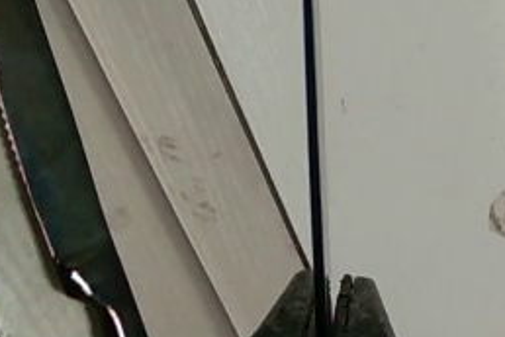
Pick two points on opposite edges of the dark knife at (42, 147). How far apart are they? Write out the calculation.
Actual span ≈ 1.9 cm
Opposite edges: (13, 157), (80, 135)
Span in the image = √((80 - 13)² + (157 - 135)²) = 71 px
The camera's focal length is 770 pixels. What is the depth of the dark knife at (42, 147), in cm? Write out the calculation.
Distance from the camera = focal length × actual span / span in the image = 770 × 1.9 / 71 = 20.6 cm
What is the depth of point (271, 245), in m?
0.27
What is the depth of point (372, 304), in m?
0.13
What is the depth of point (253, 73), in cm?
27.0
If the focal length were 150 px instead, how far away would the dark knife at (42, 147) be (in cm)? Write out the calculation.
Distance from the camera = focal length × actual span / span in the image = 150 × 1.9 / 71 = 4.0 cm
